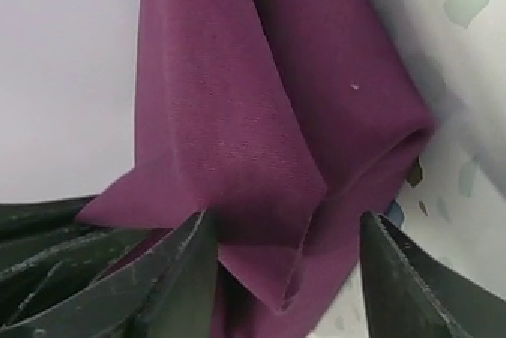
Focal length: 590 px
From the end effector fingertips to the plum-purple cloth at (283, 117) it is 2.7 centimeters.
